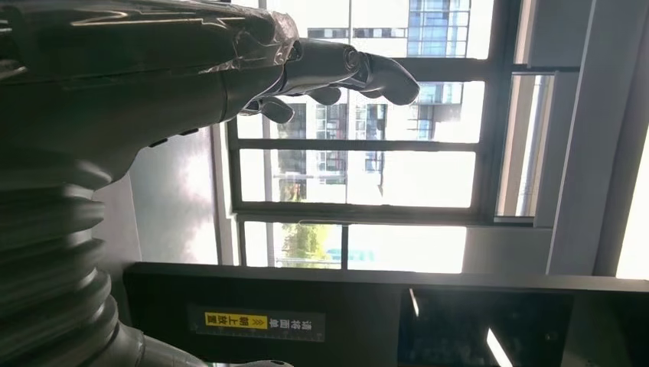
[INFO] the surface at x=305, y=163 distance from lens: 269 centimetres
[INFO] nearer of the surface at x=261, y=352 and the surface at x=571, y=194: the surface at x=261, y=352
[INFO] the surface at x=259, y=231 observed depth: 288 centimetres
